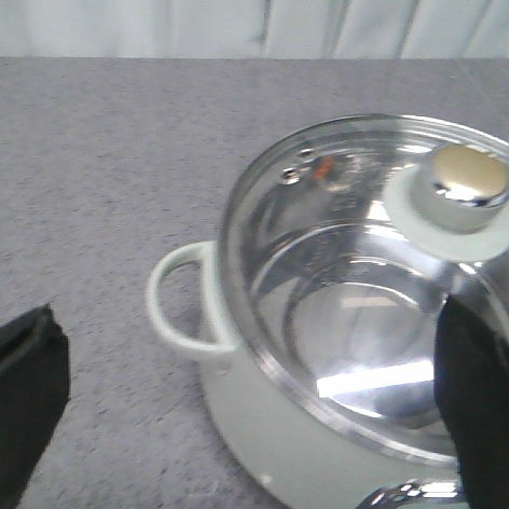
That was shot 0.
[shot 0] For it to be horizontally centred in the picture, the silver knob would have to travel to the left.
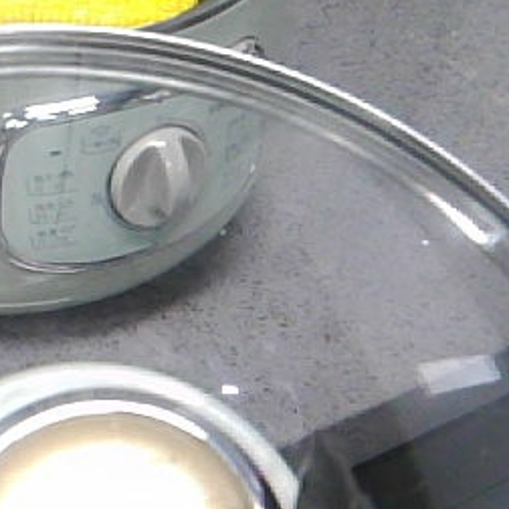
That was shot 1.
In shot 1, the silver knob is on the left.
